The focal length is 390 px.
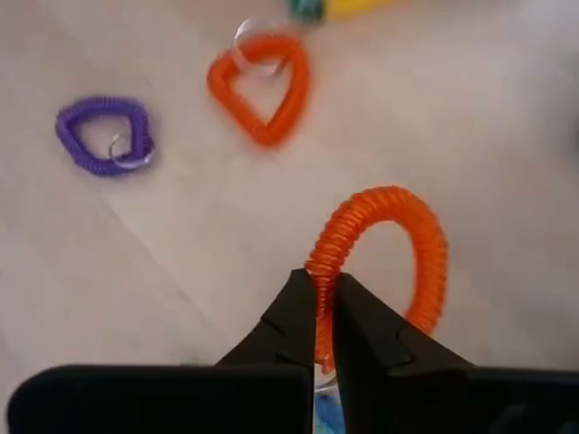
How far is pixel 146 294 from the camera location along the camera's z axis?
0.183m

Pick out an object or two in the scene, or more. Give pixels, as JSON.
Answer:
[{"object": "purple ring", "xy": [106, 133]}, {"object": "orange heart-shaped ring", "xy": [263, 83]}, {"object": "orange coil ring", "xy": [397, 246]}]

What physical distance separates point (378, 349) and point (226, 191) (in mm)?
130

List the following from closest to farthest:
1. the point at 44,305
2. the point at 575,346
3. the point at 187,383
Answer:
the point at 187,383 < the point at 575,346 < the point at 44,305

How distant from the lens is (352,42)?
0.180 m

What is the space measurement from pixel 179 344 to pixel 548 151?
0.582ft

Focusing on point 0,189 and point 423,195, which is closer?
point 423,195

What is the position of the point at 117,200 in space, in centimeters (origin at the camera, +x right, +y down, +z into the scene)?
(-8.6, -0.8, 19.2)

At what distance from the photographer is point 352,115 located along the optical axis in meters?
0.176

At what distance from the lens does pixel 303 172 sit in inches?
6.95

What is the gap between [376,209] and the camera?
104mm

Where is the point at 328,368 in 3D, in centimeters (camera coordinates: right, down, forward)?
(1.0, 3.8, 9.6)

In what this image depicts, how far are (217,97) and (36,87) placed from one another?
0.356 ft

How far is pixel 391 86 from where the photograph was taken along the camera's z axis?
0.573ft

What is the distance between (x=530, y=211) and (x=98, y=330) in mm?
199

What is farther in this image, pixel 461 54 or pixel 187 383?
pixel 461 54

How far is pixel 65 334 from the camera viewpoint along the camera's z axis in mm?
188

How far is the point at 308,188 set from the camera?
17.5 cm
